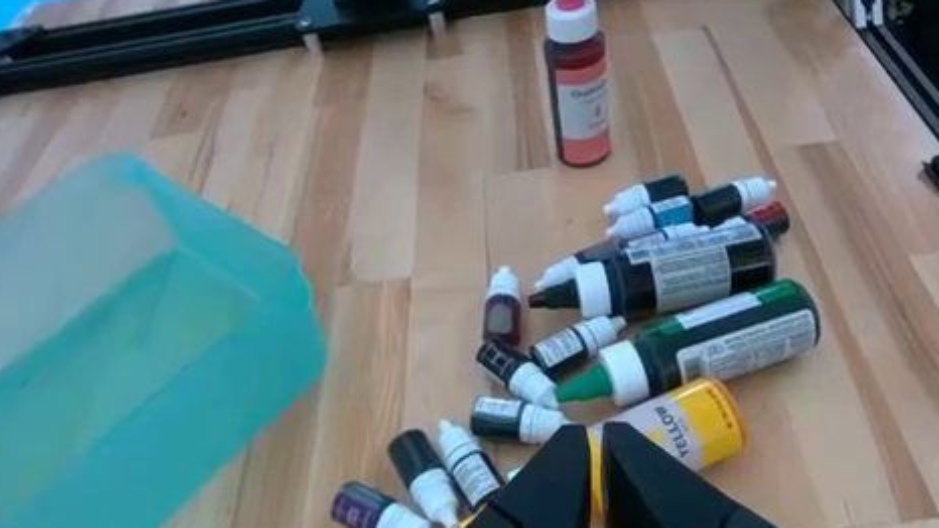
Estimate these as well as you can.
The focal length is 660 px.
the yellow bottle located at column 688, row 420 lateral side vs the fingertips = right
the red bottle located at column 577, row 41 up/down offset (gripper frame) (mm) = up 89
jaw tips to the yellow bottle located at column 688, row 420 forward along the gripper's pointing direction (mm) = 137
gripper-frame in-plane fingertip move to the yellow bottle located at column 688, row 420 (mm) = right 49 / down 62
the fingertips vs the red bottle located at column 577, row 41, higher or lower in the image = lower
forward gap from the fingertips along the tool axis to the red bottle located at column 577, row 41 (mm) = 293
